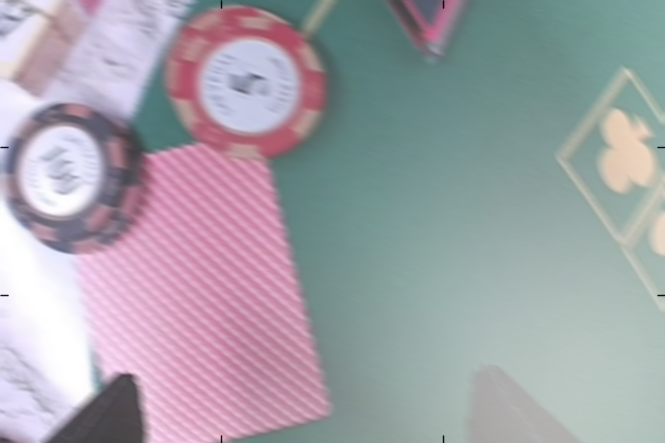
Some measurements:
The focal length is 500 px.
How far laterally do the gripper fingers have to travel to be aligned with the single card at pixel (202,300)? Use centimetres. Left: 3.0 cm
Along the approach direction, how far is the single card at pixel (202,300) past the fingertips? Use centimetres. 4.3 cm
